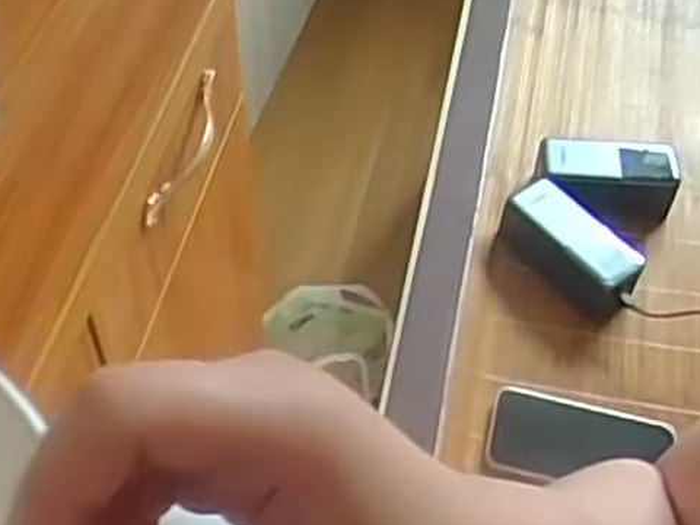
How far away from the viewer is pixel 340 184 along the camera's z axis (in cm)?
193.7

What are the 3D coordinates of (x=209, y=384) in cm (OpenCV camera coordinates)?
(-3.0, 2.6, 20.7)

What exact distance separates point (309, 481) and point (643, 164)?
0.77 m

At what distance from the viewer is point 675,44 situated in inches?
40.99

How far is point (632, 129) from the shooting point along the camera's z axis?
103.6cm

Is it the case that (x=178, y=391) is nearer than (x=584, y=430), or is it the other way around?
(x=178, y=391)

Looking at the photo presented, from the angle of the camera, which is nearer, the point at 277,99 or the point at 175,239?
the point at 175,239

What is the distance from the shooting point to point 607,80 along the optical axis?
1.01 metres

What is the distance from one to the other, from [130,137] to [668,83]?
2.256ft

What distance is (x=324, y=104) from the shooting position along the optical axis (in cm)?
185.6

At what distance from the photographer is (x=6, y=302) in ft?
1.57

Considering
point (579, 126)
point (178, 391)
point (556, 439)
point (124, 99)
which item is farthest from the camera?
point (579, 126)

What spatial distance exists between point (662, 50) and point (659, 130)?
0.287 feet

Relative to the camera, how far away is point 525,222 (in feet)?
2.81

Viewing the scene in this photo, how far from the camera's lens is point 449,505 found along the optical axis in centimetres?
24.6

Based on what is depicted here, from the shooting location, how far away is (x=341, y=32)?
1782mm

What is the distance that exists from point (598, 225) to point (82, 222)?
480mm

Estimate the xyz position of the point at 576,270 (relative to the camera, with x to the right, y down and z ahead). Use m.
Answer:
(0.199, 0.007, 0.844)

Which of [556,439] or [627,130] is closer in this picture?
[556,439]

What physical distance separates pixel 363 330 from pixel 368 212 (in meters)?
0.88

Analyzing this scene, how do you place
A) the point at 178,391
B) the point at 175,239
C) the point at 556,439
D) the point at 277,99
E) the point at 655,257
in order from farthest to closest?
the point at 277,99
the point at 655,257
the point at 556,439
the point at 175,239
the point at 178,391

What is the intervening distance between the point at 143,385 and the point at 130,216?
382 mm

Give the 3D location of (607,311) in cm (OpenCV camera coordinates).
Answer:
(22.4, 4.2, 83.2)
